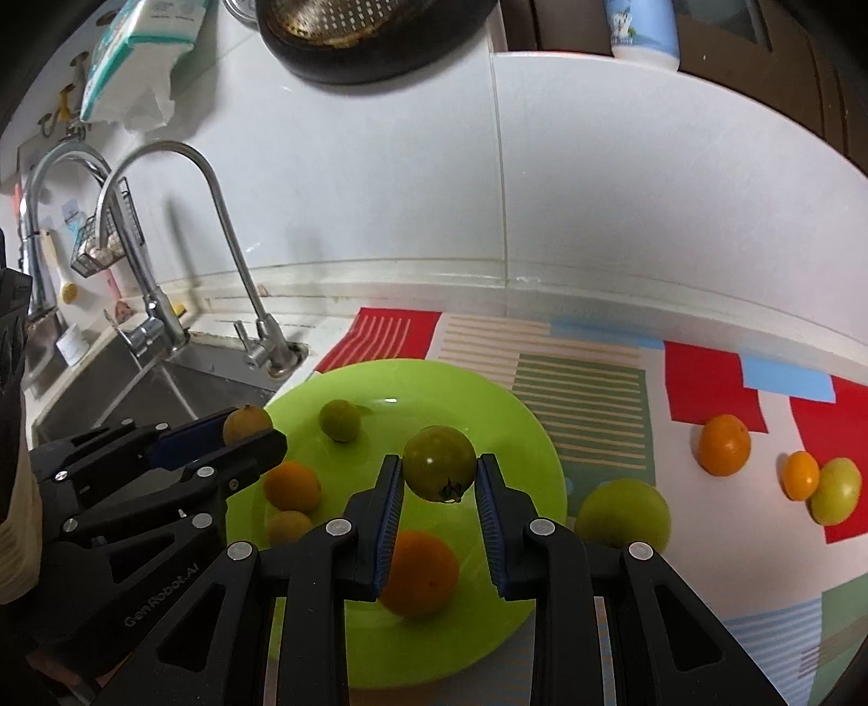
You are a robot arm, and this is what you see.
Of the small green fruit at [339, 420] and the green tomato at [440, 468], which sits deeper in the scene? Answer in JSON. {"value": "small green fruit"}
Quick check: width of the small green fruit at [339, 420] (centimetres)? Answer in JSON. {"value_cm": 2.8}
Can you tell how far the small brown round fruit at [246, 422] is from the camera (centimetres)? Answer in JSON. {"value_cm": 14.2}
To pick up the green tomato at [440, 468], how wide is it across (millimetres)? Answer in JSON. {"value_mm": 25}
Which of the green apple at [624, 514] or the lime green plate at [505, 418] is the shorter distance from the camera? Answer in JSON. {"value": "green apple"}
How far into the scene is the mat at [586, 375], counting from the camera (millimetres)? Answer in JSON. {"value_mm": 242}
